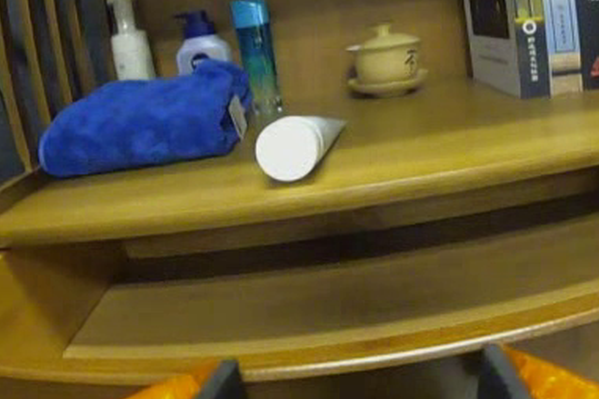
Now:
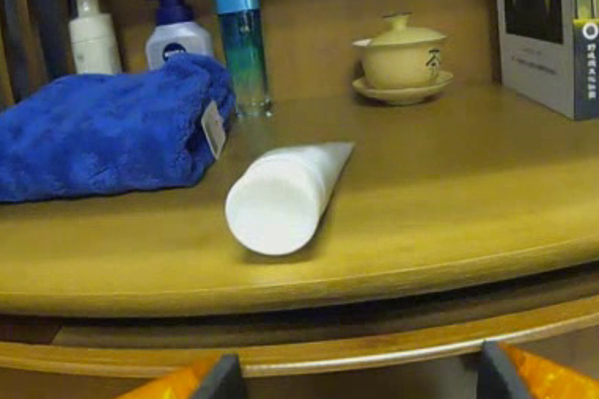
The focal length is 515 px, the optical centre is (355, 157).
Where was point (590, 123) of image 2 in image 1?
[536, 100]
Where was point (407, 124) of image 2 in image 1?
[392, 110]
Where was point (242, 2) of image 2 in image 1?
[255, 18]
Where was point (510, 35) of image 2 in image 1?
[475, 36]
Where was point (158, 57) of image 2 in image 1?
[187, 65]
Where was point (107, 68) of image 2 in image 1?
[144, 75]
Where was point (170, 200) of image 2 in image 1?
[210, 164]
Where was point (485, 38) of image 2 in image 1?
[458, 40]
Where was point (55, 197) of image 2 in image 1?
[118, 168]
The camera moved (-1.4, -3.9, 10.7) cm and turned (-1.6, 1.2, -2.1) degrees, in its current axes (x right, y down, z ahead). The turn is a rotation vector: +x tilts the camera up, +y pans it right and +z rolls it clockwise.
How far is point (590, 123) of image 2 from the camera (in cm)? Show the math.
In image 1: (536, 100)
Lens distortion: too large to triangulate
Depth: about 35.5 cm
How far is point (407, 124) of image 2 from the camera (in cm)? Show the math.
In image 1: (392, 110)
Lens distortion: too large to triangulate
Depth: about 40.2 cm
